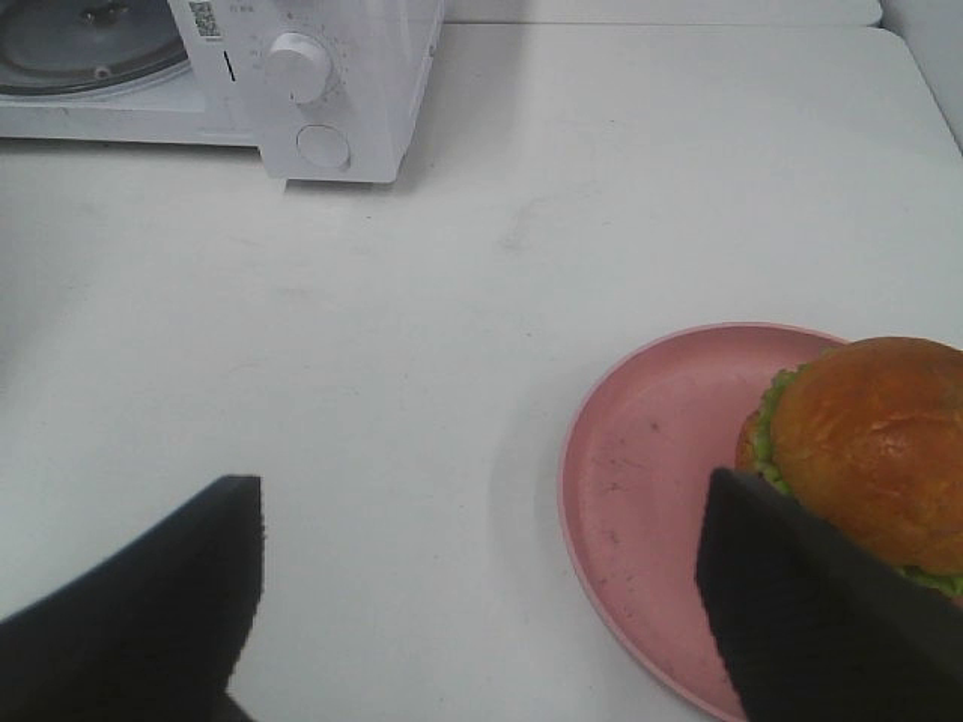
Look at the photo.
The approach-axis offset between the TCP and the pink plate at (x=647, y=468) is 232mm.
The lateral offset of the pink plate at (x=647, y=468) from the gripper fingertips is 90mm to the right.
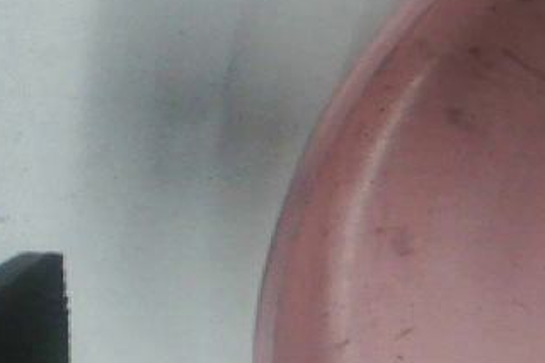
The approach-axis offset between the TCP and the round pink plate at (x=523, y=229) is 30mm.
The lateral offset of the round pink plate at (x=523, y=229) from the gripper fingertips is 25mm to the right.
